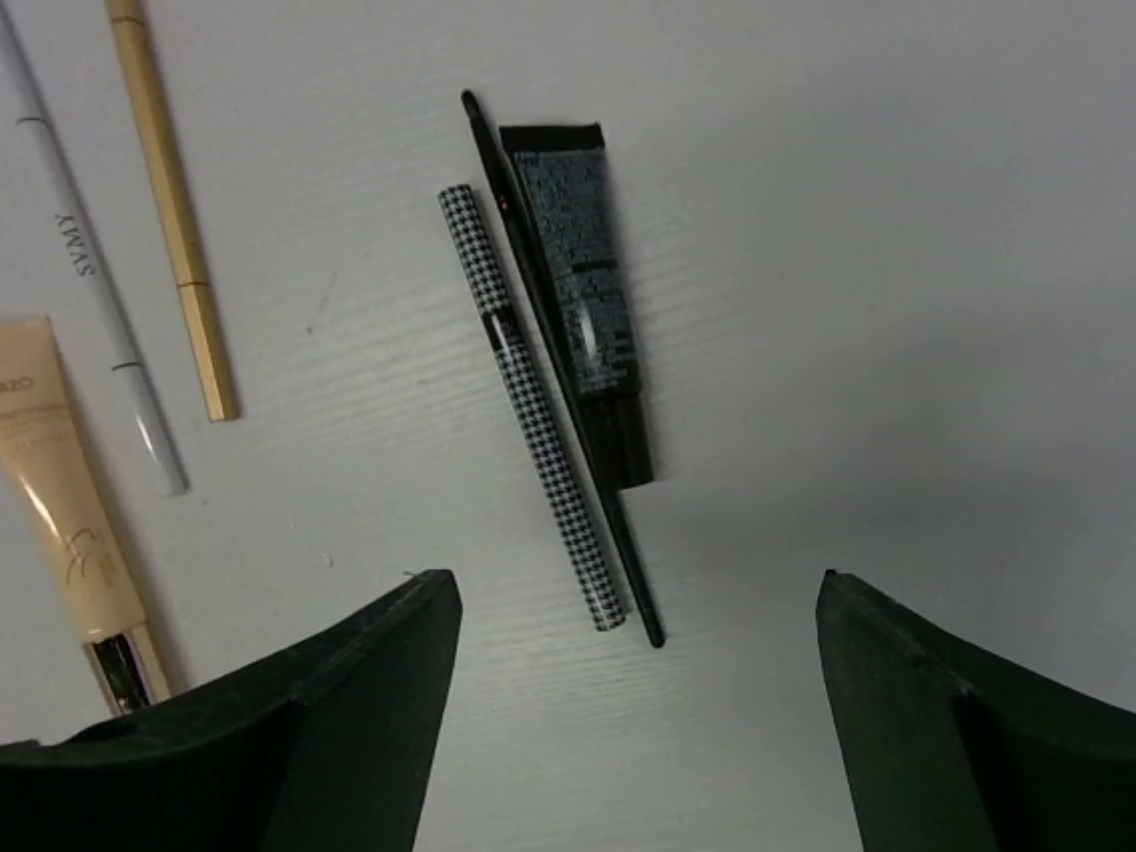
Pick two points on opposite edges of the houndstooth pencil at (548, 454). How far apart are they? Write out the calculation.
Physical span: about 12.8 cm
Edge pixels: (452, 187), (611, 628)
Apparent span = sqrt((611 - 452)^2 + (628 - 187)^2) = 469 px
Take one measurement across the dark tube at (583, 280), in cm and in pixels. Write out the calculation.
Physical span: about 9.5 cm
Edge pixels: (549, 127), (629, 485)
Apparent span = sqrt((629 - 549)^2 + (485 - 127)^2) = 367 px
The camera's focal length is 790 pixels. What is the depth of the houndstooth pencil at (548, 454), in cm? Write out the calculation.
Depth = focal length * physical span / apparent span = 790 * 12.8 / 469 = 21.6 cm
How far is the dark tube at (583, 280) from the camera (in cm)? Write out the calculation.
Depth = focal length * physical span / apparent span = 790 * 9.5 / 367 = 20.4 cm
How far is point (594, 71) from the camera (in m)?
0.208
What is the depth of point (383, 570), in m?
0.233
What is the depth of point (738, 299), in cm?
21.2
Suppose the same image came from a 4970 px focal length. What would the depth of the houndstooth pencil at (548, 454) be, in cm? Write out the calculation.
Depth = focal length * physical span / apparent span = 4970 * 12.8 / 469 = 135.6 cm
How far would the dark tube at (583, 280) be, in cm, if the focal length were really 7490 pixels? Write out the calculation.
Depth = focal length * physical span / apparent span = 7490 * 9.5 / 367 = 193.9 cm
